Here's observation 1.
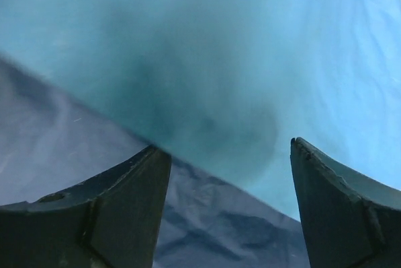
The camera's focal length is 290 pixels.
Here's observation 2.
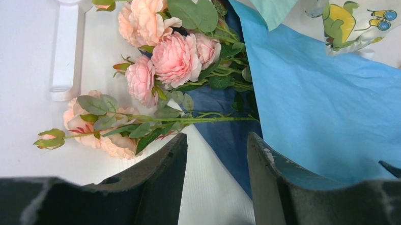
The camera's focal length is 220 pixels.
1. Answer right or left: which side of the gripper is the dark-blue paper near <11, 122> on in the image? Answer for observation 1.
Left.
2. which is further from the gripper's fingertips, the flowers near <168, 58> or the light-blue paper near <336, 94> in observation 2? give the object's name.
The light-blue paper.
